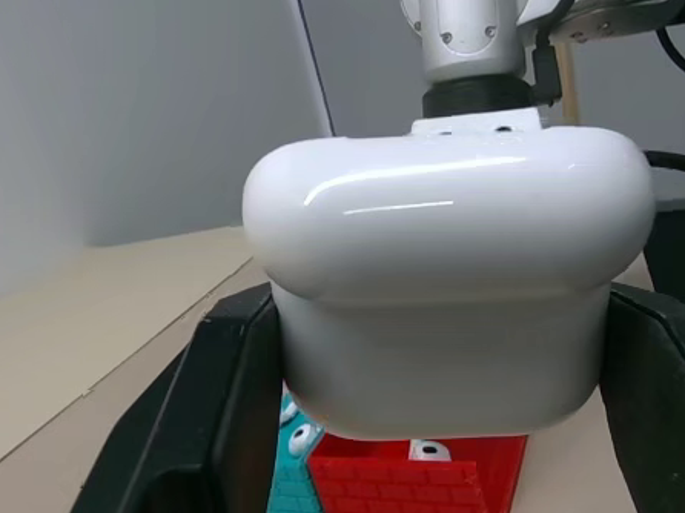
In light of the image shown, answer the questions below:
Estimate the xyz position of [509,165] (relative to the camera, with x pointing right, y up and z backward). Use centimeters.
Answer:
(2.0, 1.1, -7.0)

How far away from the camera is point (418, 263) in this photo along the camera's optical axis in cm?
7.1

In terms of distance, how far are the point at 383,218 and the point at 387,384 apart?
0.029m

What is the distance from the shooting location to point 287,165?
0.075m

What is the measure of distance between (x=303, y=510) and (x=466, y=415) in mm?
168

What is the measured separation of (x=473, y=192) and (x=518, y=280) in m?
0.012

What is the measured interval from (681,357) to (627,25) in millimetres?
245

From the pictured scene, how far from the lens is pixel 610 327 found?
3.46 inches

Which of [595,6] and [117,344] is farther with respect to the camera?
[117,344]

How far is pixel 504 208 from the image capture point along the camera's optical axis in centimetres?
6.9

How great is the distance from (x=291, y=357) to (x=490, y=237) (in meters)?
0.037

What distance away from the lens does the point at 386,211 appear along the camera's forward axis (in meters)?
0.070

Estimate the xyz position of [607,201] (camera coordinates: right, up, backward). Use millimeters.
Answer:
(31, 6, -68)

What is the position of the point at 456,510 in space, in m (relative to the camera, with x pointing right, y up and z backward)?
(0.040, -0.088, -0.205)

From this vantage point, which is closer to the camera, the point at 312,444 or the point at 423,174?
the point at 423,174

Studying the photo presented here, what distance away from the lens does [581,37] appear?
10.66 inches

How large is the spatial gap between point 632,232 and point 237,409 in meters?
0.050

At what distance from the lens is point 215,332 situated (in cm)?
7.9

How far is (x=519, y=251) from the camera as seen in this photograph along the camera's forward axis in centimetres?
7.0

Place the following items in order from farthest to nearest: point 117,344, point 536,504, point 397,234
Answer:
point 117,344 → point 536,504 → point 397,234

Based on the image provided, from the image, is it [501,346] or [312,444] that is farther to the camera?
[312,444]

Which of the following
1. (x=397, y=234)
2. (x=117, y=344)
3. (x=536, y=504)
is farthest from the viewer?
(x=117, y=344)

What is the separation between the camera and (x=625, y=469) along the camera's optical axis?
0.080 metres
